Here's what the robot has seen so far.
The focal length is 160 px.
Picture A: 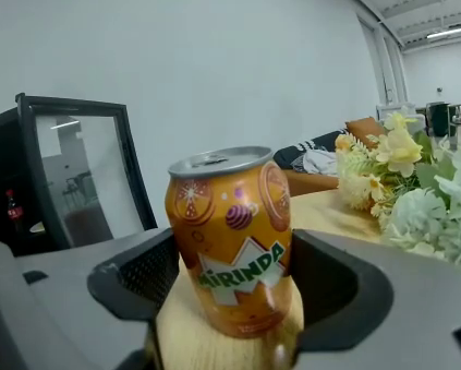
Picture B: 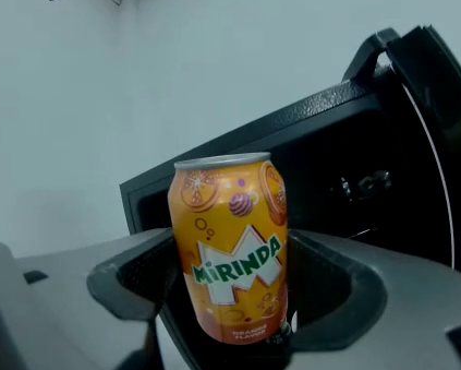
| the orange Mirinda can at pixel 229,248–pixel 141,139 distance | 0.750 metres. |
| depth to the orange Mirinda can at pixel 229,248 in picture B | 0.071 metres. |
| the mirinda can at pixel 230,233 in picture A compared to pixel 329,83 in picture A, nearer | The mirinda can at pixel 230,233 in picture A. |
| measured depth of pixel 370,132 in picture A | 1.169 metres. |
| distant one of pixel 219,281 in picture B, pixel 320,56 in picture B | Pixel 320,56 in picture B. |
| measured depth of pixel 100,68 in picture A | 0.513 metres. |
